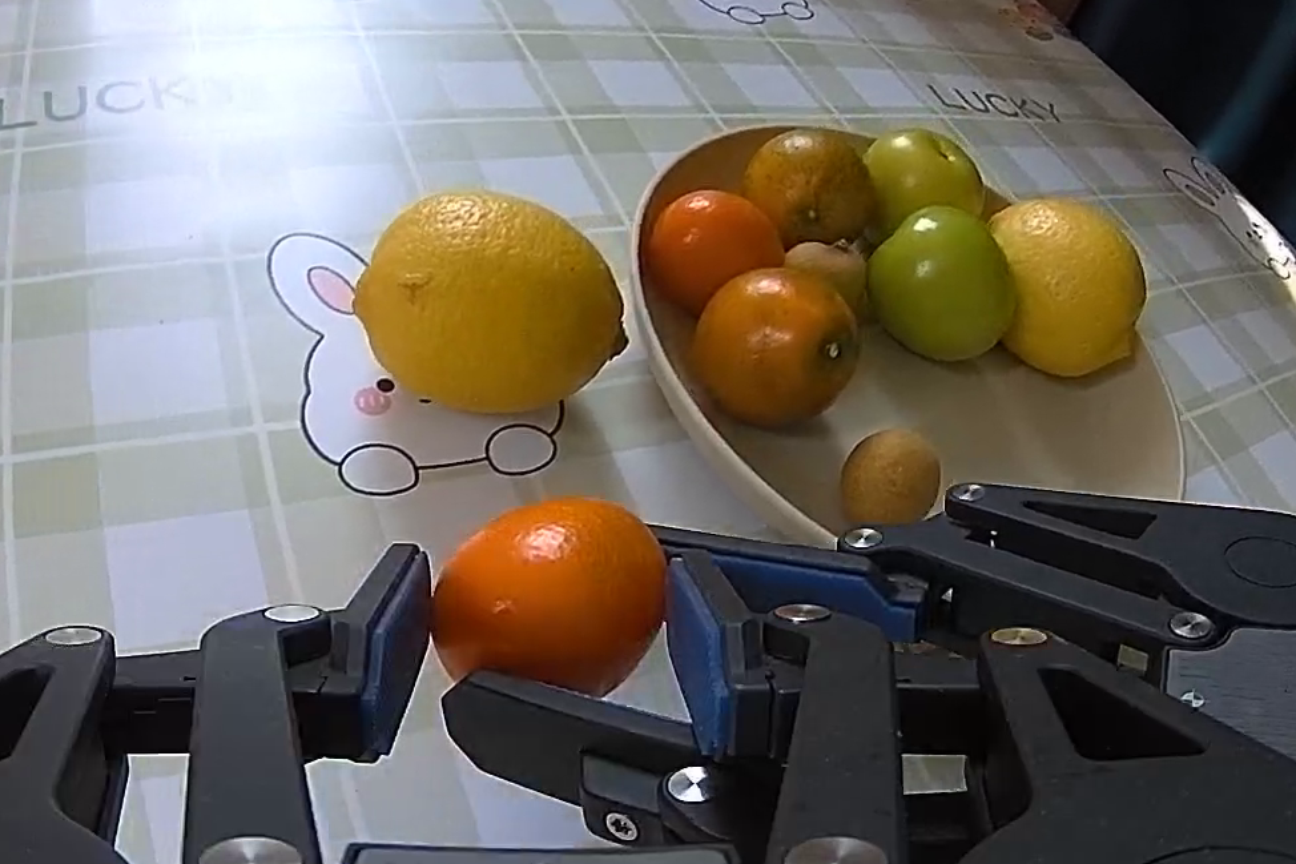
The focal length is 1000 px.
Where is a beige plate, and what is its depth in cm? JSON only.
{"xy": [995, 418], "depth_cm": 28.7}
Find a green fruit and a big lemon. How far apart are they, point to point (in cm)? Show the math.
Green fruit: pixel (936, 280), depth ≈ 27.4 cm
Big lemon: pixel (485, 304), depth ≈ 21.7 cm
Difference in the image plane ≈ 12.6 cm
Depth difference = 27.4 - 21.7 = 5.7 cm
Distance = √(difference in the image plane² + depth difference²) = √(12.6² + 5.7²) = 13.8 cm
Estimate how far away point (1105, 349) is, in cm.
28.2
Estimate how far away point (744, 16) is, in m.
0.45
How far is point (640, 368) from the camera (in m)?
0.27
